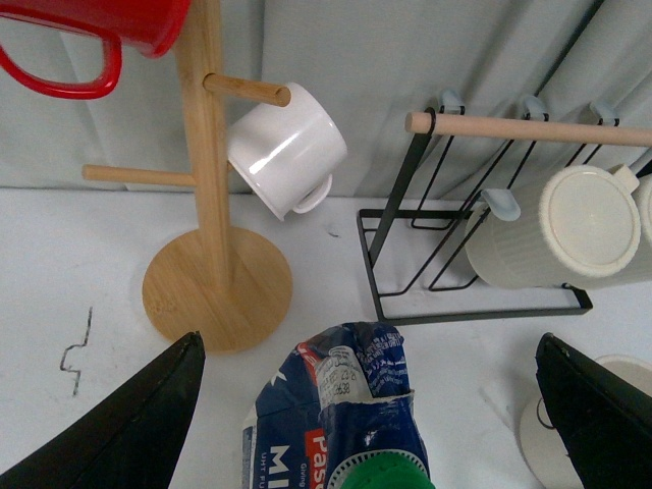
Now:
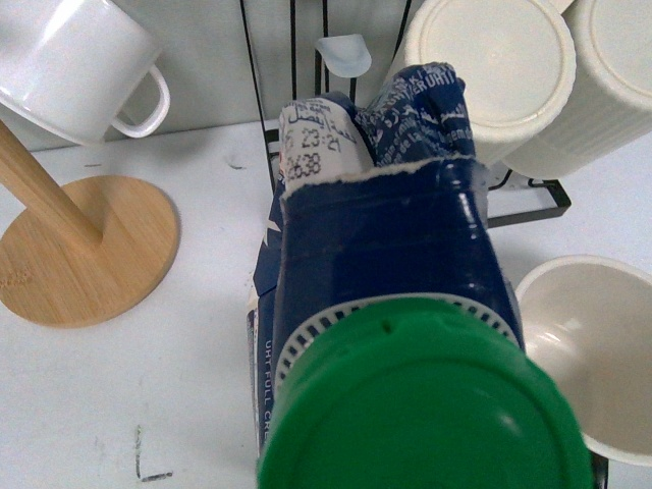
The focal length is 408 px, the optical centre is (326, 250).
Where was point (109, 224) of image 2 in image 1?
[238, 270]
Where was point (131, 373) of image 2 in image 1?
hidden
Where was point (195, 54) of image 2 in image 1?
hidden
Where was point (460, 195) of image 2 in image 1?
moved
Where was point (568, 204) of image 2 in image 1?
[590, 307]
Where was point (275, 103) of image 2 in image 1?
[371, 188]
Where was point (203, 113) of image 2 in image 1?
hidden
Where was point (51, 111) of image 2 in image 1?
[277, 199]
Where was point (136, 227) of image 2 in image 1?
[261, 276]
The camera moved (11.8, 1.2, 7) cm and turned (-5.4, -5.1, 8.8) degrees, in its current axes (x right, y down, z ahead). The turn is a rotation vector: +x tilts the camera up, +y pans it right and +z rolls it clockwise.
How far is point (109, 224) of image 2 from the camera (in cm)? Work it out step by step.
Same point in image 1: (238, 270)
Lens distortion: small
Corrected for the turn = (238, 270) rotated by (5.4, 5.1, -8.8) degrees = (276, 242)
Disparity in x = 276 - 109 = 167 px
Pixels from centre = 276 - 326 = -50 px
Depth = (focal length × move right - pixels from centre × move ahead) / disparity = (408 × 11.8 - (-50) × 7) / 167 = (4814.4 - (-350)) / 167 = 5164.4 / 167 = 30.9 cm
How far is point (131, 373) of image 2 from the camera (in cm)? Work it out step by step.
Same point in image 1: hidden, so can't triangulate
Depth by eye ≈ 26.0 cm
